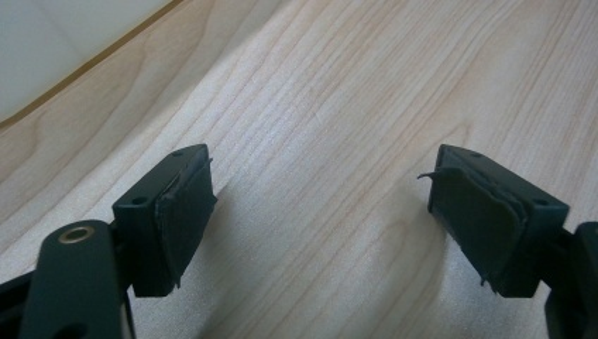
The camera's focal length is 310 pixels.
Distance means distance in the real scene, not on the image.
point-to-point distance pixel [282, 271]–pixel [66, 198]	3in.
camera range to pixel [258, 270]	4in.
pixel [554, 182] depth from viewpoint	4in.
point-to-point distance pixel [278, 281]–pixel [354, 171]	2in.
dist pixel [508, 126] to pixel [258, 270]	4in.
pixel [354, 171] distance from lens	4in.
